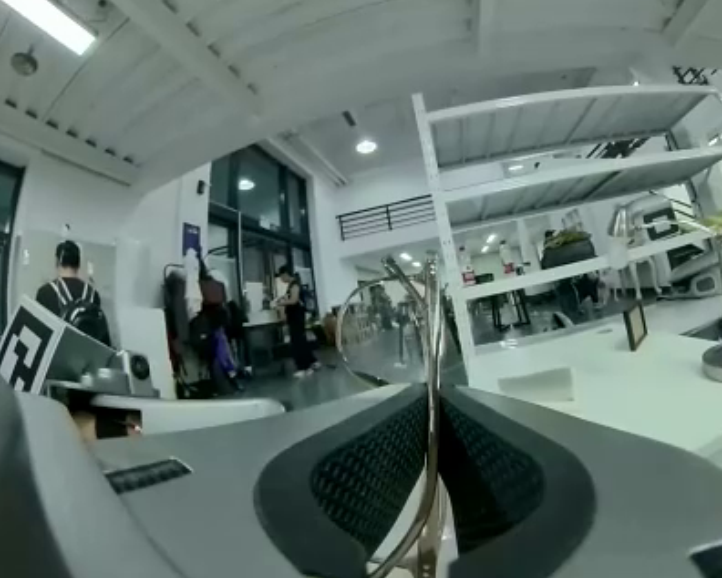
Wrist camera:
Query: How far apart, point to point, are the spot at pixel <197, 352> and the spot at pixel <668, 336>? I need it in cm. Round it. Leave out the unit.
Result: 393
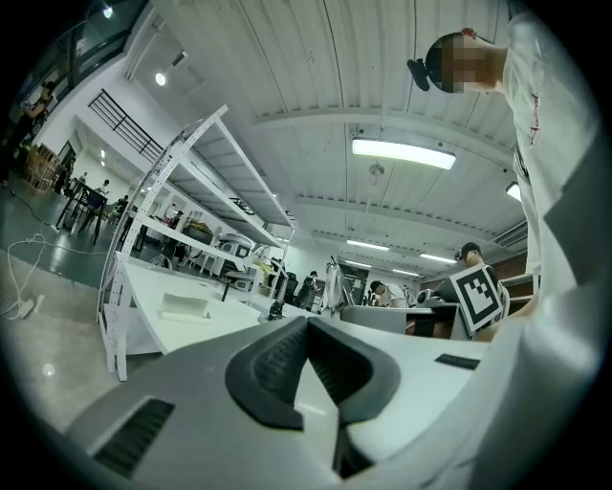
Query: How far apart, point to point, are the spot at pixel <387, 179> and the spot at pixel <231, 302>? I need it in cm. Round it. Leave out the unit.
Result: 256
